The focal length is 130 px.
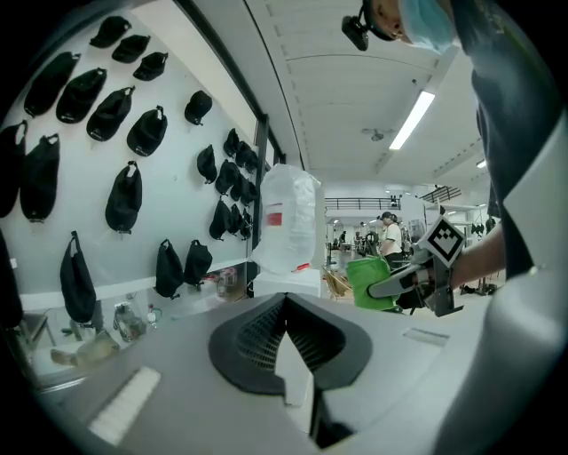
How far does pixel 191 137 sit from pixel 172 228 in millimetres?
548

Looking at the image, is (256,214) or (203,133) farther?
(256,214)

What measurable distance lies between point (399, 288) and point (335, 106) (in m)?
2.381

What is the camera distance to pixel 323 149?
259.4 centimetres

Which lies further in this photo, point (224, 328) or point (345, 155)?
point (345, 155)

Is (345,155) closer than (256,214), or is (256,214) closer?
(256,214)

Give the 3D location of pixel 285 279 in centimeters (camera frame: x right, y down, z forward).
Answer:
(0.4, 21.2, 51.4)

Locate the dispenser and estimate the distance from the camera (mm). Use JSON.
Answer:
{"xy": [286, 286], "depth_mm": 489}

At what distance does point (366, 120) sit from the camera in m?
1.633

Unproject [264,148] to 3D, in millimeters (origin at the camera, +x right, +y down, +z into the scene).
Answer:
(-236, -910, 1423)

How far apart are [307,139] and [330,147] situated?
1.848 ft

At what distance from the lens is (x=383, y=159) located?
250.2 centimetres

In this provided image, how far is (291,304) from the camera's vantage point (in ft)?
0.308

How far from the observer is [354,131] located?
1.953 m

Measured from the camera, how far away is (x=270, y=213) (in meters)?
0.576

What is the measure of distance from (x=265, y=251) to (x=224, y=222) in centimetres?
43.7

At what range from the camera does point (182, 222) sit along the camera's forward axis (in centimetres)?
62.1

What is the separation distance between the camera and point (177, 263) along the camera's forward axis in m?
0.518
